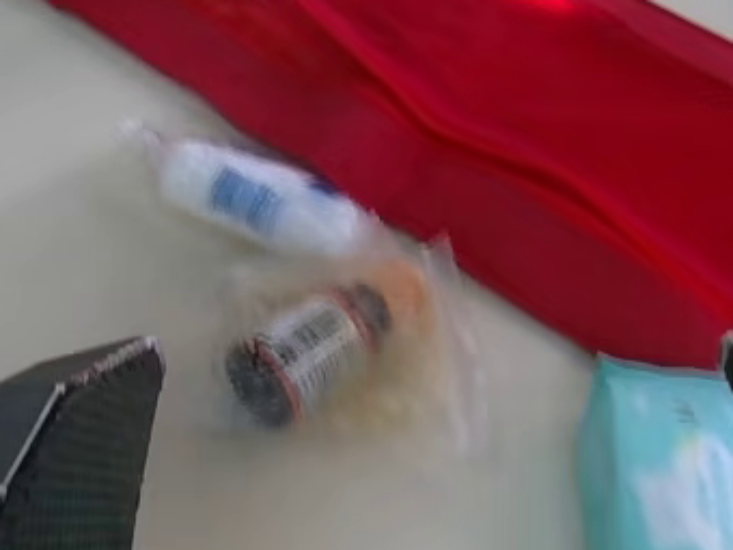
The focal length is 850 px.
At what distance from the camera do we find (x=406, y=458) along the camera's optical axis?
0.727ft

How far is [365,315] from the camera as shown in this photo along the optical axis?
23.6 centimetres

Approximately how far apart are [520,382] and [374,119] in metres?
0.11

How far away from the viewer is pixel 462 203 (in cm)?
27.6

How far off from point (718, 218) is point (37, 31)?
0.25 meters

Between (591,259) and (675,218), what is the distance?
38 mm

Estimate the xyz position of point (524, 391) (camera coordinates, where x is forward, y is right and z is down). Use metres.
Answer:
(0.241, 0.046, 0.034)

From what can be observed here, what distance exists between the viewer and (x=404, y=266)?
0.26 m

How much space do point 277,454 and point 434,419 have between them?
45 millimetres

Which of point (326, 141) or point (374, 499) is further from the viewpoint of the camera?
point (326, 141)

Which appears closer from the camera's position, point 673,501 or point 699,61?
point 673,501

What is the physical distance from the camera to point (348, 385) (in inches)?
9.01

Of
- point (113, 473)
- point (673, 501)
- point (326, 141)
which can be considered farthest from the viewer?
point (326, 141)

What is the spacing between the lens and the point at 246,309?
24.4cm

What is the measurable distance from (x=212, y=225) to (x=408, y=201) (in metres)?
0.06

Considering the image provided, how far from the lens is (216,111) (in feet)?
0.97

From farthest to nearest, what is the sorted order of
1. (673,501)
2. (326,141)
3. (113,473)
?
(326,141) > (673,501) > (113,473)

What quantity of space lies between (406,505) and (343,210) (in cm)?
9.6

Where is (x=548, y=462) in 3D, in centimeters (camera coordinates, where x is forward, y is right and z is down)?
(22.8, 5.0, 5.1)

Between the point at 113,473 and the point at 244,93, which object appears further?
the point at 244,93

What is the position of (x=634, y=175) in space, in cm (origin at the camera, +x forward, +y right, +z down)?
(29.1, 9.2, -3.4)

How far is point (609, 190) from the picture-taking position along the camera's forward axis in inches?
11.23

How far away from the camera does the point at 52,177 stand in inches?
10.49
